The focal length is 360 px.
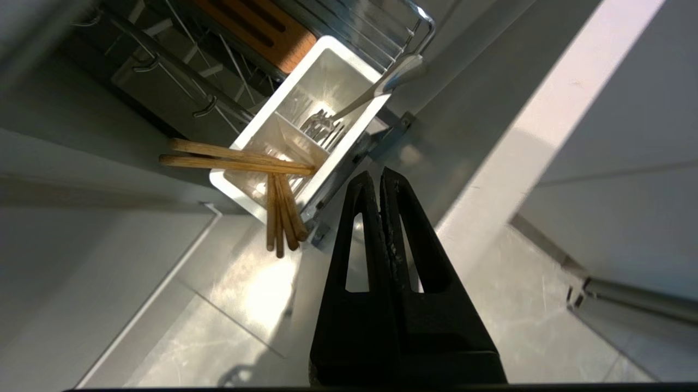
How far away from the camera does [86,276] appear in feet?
0.974

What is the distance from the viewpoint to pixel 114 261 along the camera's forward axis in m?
0.330

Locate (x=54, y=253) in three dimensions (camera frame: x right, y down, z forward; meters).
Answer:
(-0.200, 0.036, 0.241)

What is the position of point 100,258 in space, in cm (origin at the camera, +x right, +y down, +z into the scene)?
(-21.1, 5.0, 30.3)

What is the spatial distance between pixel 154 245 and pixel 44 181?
0.706ft

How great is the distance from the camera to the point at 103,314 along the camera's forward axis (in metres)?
0.381

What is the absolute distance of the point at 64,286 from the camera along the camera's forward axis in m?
0.274

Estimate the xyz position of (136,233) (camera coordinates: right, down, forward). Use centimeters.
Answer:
(-20.1, 3.1, 33.8)

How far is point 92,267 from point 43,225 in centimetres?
9.7

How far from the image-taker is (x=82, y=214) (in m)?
0.245

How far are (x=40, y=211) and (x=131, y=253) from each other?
0.161 meters

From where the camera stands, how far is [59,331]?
0.312 meters

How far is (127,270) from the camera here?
1.215 feet

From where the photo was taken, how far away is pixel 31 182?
0.191m

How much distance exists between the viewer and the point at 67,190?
0.714 feet
